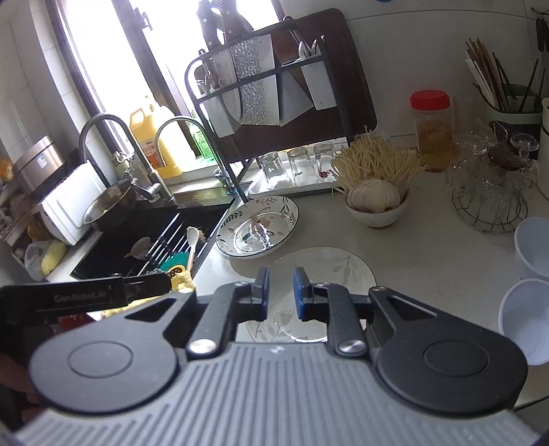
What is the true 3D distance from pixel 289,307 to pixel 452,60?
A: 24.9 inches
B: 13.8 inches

A: 24.9 inches

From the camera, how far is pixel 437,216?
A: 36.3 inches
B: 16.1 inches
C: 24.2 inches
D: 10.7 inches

B: 16.1 inches

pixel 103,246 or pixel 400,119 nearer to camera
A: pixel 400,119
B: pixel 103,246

A: pixel 400,119

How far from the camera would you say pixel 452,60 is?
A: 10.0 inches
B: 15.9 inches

B: 15.9 inches

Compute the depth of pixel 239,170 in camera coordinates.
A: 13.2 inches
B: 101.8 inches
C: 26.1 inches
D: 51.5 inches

C: 26.1 inches

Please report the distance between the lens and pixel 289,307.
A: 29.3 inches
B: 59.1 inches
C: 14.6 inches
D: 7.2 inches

C: 14.6 inches

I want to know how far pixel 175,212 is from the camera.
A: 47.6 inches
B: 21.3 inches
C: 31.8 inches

C: 31.8 inches

